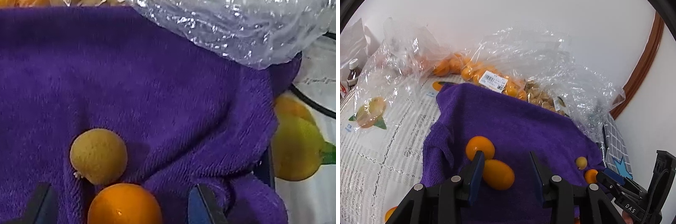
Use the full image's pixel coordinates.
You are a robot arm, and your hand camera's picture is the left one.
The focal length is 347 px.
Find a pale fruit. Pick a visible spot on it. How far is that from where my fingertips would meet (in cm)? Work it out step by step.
Where the fingertips would meet: at (125, 199), depth ≈ 12.9 cm
Pale fruit: at (98, 157), depth ≈ 15.9 cm
Forward = object depth − fingertip depth = 15.9 − 12.9 = 3.0 cm
Right of the fingertips ≈ -1.2 cm
Down from the fingertips ≈ -1.2 cm
Straight-line distance = √(forward² + right² + down²) = √(3.0² + (-1.2)² + (-1.2)²) = 3.4 cm
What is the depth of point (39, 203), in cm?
9.9
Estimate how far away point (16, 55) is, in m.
0.26
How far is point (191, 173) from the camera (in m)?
0.16
